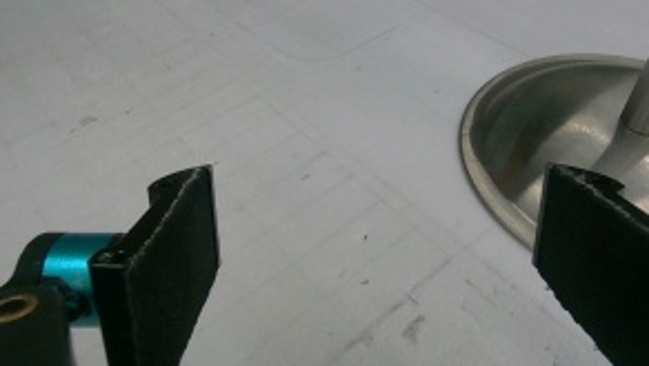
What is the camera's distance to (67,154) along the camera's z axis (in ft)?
0.792

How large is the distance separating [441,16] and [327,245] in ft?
0.596

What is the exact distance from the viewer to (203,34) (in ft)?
1.003

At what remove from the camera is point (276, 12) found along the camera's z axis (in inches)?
12.49

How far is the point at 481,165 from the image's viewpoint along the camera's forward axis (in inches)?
8.34

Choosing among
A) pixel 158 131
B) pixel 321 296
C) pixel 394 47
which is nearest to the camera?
pixel 321 296

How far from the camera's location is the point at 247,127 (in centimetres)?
24.5

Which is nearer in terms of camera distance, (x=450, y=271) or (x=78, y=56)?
(x=450, y=271)

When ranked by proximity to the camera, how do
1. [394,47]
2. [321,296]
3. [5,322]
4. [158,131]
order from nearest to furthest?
[5,322] → [321,296] → [158,131] → [394,47]

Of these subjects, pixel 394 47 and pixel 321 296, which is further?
pixel 394 47

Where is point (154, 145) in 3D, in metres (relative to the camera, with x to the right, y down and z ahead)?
(-0.085, -0.019, 0.241)

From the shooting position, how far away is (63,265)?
0.244ft

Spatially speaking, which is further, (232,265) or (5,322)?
(232,265)

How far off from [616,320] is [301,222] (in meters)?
0.136

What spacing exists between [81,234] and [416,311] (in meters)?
0.124

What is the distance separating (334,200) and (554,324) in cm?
9.6

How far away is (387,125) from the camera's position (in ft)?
0.782

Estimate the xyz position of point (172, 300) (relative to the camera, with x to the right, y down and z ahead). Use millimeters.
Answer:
(-26, 20, 81)

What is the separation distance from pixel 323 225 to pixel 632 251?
0.136 metres

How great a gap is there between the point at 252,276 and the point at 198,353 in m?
0.034

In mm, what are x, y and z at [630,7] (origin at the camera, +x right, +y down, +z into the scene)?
(187, -108, 291)

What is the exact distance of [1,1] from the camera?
0.358 m

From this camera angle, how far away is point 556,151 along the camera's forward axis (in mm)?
213
